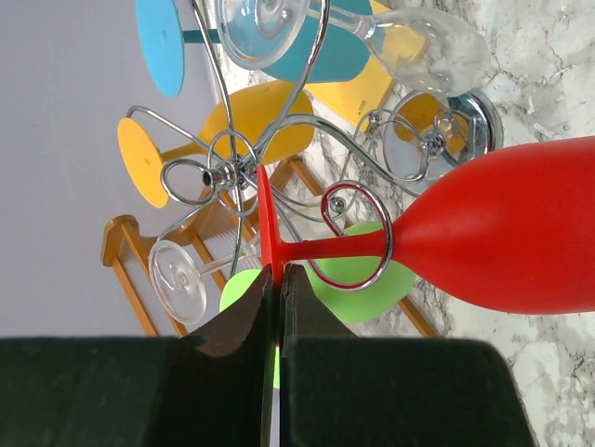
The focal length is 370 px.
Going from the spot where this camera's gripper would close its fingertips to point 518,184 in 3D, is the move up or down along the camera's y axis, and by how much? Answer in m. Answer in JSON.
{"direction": "up", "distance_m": 0.035}

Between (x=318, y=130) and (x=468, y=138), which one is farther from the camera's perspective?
(x=318, y=130)

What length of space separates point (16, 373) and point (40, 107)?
676 mm

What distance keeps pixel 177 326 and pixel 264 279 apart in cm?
34.6

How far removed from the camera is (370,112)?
0.49 meters

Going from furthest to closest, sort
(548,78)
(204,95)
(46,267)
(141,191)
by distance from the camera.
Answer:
(204,95), (46,267), (548,78), (141,191)

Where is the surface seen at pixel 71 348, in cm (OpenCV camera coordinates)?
(-2.1, 1.1, 3.3)

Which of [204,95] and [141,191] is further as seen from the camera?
[204,95]

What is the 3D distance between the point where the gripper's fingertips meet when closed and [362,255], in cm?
3.6

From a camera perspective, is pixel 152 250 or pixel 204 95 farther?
pixel 204 95

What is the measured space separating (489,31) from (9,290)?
0.71 metres

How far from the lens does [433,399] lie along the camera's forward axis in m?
0.03

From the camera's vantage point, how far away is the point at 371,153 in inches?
20.90

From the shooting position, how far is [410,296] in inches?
21.28

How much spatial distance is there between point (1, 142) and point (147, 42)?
0.42 meters

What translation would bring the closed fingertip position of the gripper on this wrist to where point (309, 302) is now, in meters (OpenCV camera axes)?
(0.009, 0.002, -0.048)

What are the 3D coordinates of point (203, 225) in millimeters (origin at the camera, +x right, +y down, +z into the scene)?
(-163, -4, 606)

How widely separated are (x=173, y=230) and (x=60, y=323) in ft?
0.74

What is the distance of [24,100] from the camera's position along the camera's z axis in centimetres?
54.2

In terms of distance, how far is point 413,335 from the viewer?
55.1 cm

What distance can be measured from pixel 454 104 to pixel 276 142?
0.704ft

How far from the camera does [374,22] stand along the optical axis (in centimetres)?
22.3

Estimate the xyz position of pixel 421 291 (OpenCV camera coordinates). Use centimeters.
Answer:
(17.4, 9.0, 52.6)

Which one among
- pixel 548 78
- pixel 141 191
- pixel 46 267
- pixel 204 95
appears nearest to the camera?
pixel 141 191

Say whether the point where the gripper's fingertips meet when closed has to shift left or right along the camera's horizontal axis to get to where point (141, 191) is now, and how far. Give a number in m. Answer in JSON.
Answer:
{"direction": "left", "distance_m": 0.133}

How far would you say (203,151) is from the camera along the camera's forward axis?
0.33 m

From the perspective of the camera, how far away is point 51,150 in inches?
22.21
